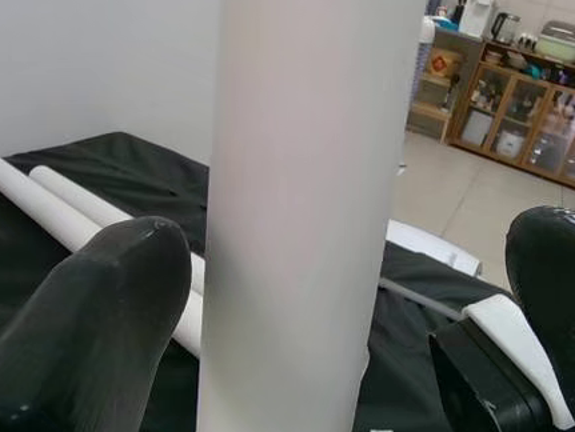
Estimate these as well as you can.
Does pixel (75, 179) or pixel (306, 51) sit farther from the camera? pixel (75, 179)
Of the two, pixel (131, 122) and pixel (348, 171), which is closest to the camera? pixel (348, 171)
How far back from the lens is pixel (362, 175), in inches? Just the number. 4
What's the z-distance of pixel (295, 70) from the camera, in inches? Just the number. 3
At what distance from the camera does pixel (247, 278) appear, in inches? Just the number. 4
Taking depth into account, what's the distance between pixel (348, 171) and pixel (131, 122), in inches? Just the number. 32
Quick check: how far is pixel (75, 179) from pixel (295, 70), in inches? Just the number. 26
